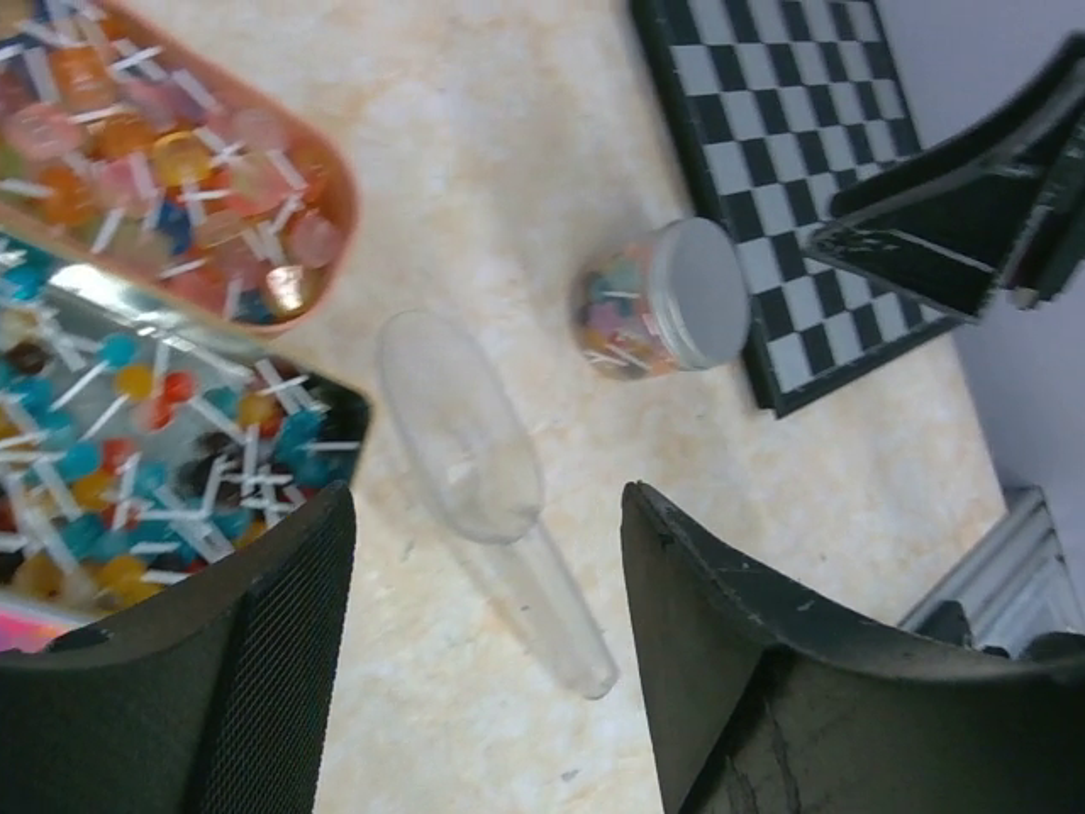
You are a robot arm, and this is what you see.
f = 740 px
Operator: 6 centimetres: is the small jar wider than that? Answer in JSON.
Robot: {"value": true}
Operator: How much distance separates the camera from the small jar (centimetres)? Answer in JSON.
Robot: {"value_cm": 39}
Operator: What distance is there between the chessboard located at [773, 68] and the small jar located at [658, 295] (centimetres)? Answer in JSON.
Robot: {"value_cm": 30}
